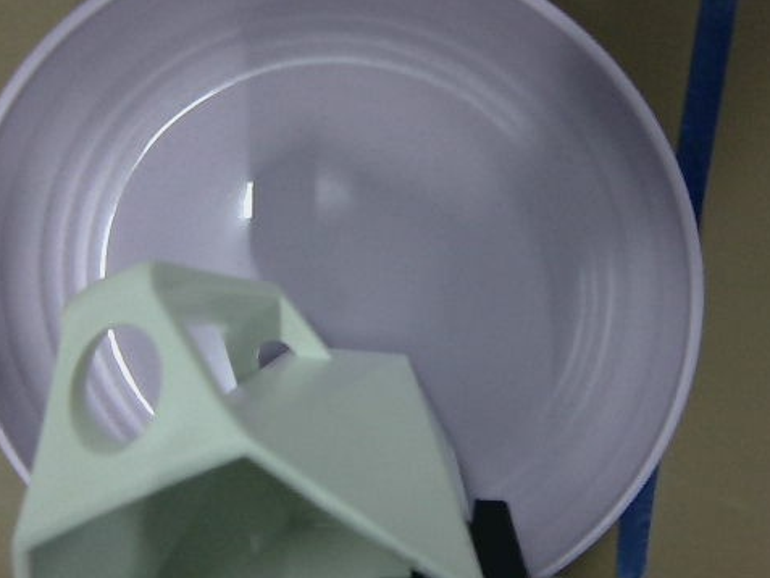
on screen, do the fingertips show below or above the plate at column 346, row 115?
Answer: below
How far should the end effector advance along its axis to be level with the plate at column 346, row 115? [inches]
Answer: 2.2 inches
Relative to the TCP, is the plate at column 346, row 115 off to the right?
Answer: nope
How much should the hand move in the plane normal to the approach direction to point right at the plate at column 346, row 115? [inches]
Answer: left by 1.2 inches, up by 3.7 inches
